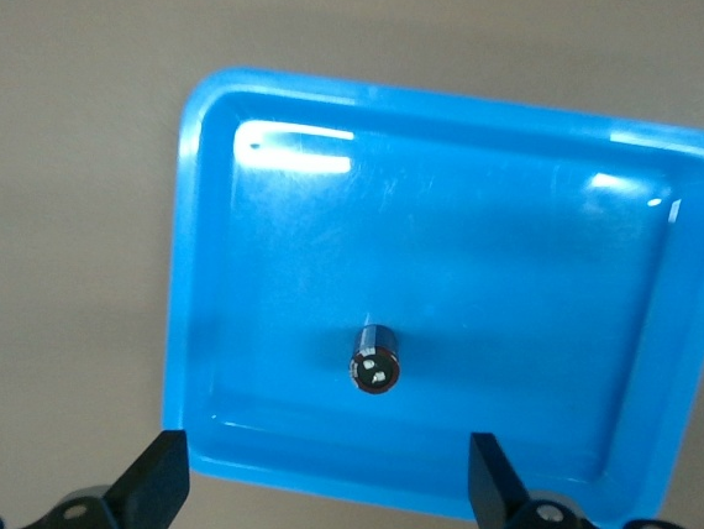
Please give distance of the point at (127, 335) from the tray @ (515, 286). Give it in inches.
Around 10.8 inches, point to point.
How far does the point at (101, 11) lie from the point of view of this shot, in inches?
I'd say 12.2 inches.
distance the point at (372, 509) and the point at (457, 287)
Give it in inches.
Looks like 7.1 inches.
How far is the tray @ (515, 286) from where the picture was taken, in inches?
12.5 inches or so.
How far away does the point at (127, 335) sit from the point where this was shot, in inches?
It's roughly 13.5 inches from the lens.
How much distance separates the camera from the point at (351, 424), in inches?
The point at (351, 424) sits about 13.5 inches away.
